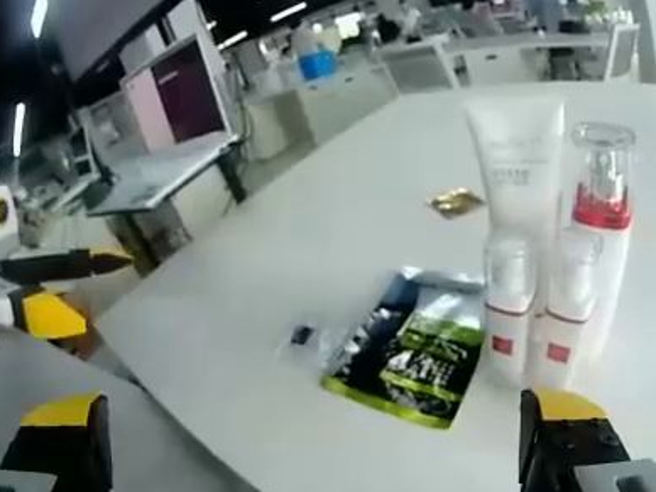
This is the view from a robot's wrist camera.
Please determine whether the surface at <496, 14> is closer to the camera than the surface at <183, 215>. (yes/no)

no

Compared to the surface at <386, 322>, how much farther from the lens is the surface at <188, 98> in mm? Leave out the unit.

367

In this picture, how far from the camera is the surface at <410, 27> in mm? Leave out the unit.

3950

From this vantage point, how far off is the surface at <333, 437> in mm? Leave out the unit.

238

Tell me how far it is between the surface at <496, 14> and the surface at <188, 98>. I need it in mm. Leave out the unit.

4236

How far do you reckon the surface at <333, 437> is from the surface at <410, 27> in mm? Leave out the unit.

4872

